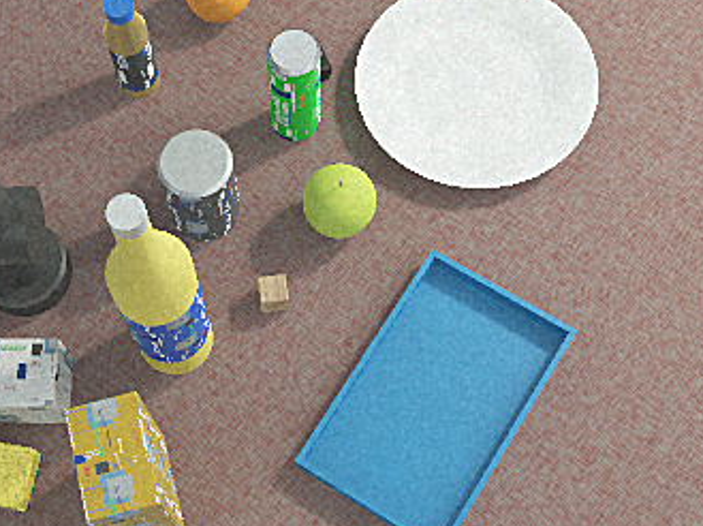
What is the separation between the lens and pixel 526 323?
1057 millimetres

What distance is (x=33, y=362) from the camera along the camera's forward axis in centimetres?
95.7

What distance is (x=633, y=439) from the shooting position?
101.8cm

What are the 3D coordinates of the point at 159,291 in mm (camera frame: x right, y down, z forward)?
(-161, 25, 841)

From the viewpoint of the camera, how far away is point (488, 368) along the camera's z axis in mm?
1037

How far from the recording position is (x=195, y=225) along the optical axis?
104.3 cm

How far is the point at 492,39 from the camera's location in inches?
46.63

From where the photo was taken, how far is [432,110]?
1.15 metres

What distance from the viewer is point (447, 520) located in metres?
0.98

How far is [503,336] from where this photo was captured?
3.447ft
